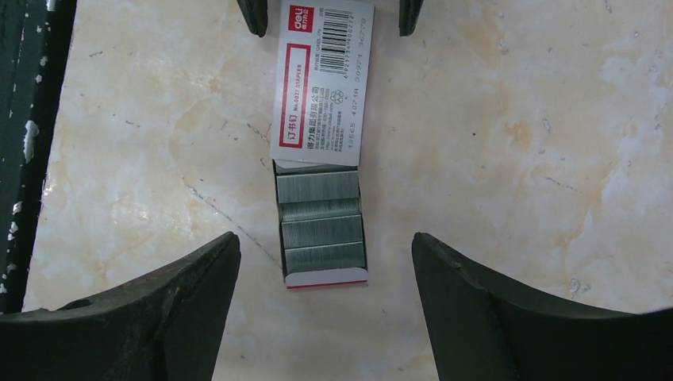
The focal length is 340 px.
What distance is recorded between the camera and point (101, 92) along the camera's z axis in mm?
151

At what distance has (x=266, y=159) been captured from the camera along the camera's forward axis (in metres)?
0.159

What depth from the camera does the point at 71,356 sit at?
0.054 metres

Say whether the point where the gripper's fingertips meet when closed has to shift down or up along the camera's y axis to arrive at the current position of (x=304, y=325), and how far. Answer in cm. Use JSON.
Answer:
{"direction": "down", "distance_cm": 4.6}

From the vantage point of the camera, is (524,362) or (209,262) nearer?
(524,362)

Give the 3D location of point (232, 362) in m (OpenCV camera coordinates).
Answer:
(-0.052, 0.085, 0.171)

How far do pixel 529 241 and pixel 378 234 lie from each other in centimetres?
7.8

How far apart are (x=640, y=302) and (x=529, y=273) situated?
66 millimetres

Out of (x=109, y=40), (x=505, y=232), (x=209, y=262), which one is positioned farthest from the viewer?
(x=505, y=232)

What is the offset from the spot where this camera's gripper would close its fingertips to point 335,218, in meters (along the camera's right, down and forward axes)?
(0.003, -0.009, 0.006)

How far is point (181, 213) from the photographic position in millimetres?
160

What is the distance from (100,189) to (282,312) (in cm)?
10.2

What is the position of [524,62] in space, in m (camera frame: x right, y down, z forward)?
(0.089, -0.062, 0.161)

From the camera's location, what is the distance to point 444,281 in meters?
0.110

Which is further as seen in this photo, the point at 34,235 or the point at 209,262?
the point at 34,235

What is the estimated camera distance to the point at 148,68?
0.150m

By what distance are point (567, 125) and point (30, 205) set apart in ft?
0.838

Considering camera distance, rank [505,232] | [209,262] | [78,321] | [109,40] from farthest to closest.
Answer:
1. [505,232]
2. [109,40]
3. [209,262]
4. [78,321]

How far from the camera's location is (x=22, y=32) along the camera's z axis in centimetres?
14.4

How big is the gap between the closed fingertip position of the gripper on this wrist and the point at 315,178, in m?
0.027

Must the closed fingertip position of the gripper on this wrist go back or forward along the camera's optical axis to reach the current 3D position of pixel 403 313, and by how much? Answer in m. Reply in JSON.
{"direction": "forward", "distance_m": 0.024}

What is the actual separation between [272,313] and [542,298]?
0.125 m

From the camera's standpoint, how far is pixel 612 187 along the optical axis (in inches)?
6.76

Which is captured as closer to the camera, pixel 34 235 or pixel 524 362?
pixel 524 362

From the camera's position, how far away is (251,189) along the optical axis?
0.526ft

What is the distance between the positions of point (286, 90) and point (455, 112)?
3.13 inches

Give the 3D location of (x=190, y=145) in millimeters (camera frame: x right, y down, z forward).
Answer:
(-67, -22, 156)
